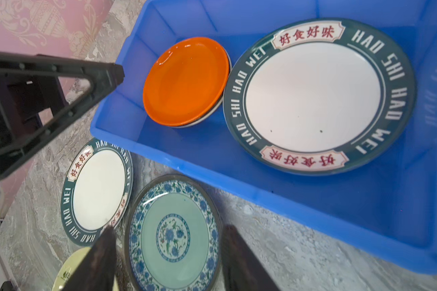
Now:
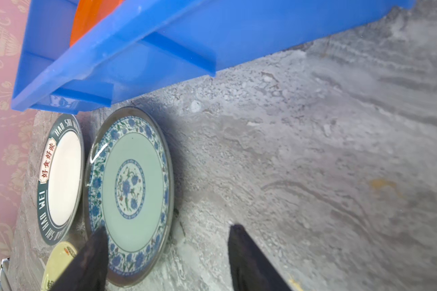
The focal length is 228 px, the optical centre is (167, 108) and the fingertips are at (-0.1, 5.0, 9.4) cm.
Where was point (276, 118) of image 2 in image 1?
[306, 256]
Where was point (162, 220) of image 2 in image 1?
[201, 278]
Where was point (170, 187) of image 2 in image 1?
[216, 259]
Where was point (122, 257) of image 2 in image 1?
[156, 287]
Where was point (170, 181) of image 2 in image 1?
[217, 255]
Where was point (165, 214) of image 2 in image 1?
[206, 276]
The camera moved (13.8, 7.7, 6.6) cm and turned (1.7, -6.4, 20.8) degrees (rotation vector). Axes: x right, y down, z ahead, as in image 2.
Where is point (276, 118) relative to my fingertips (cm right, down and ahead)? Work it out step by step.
Match in image 1: (306, 256)
Lens distortion: small
Without the rotation = (306, 256) rotated by (-1.7, 6.4, -20.8) degrees = (398, 209)
Parallax in x = 398 − 276 = 122 px
Pixels from centre = 398 − 167 = 231 px
Depth = (focal length × move right − pixels from centre × move ahead) / parallax = (228 × 13.8 − 231 × 6.6) / 122 = (3146.4 − 1524.6) / 122 = 1621.8 / 122 = 13.3 cm
Right of the camera = (x − centre x) × depth / focal length = (276 − 167) × 13.3 / 228 = 6.4 cm
Down from the camera = (y − centre y) × depth / focal length = (118 − 108) × 13.3 / 228 = 0.6 cm
From the fingertips = (right, down, depth) − fingertips = (6.4, 0.6, 13.3) − (-0.1, 5.0, 9.4) = (6.5, -4.4, 3.9) cm
Between the fingers? no
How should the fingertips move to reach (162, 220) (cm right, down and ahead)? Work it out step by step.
Match in image 1: (201, 278)
Lens distortion: small
Without the rotation = (201, 278) rotated by (-1.7, 6.4, -20.8) degrees = (292, 266)
Parallax in x = 292 − 162 = 130 px
Pixels from centre = 292 − 167 = 125 px
Depth = (focal length × move right − pixels from centre × move ahead) / parallax = (228 × 13.8 − 125 × 6.6) / 130 = (3146.4 − 825) / 130 = 2321.4 / 130 = 17.9 cm
Right of the camera ≈ -0.4 cm
Down from the camera ≈ 8.2 cm
From the fingertips = (right, down, depth) − fingertips = (-0.4, 8.2, 17.9) − (-0.1, 5.0, 9.4) = (-0.3, 3.2, 8.5) cm
Between the fingers? no
